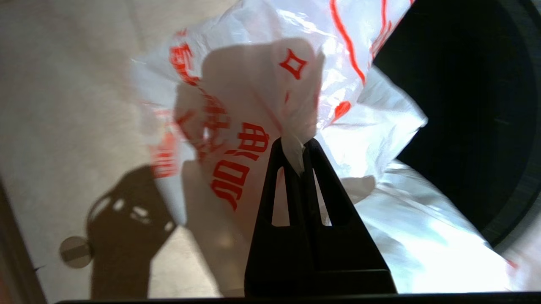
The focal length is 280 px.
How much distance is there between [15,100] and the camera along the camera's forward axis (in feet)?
1.514

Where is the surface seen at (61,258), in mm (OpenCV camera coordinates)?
(-377, 189, 495)

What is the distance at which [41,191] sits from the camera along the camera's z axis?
0.481m

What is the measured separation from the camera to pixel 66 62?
455 millimetres

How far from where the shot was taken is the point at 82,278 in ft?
1.634

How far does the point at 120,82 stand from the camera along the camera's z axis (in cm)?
46.1

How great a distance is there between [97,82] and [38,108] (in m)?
0.111

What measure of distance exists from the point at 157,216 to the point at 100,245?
120 mm

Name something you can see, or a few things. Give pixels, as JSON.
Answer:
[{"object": "new bag", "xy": [254, 106]}]

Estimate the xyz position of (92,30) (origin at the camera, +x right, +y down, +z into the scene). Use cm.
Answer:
(-29.0, -20.2, 45.0)

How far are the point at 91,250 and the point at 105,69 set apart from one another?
320 mm

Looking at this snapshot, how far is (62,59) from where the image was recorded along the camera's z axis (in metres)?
0.454

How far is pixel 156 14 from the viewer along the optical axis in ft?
1.468

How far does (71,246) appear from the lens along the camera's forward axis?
1.616 feet

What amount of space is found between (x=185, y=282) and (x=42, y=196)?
29.2 centimetres
